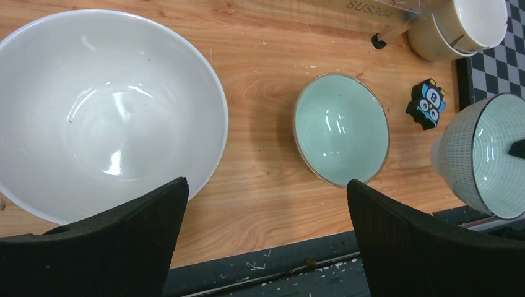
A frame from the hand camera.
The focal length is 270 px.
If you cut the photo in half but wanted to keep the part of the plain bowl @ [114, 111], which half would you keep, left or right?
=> left
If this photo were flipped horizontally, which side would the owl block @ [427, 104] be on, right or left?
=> left
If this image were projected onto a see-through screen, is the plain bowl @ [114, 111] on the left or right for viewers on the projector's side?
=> left
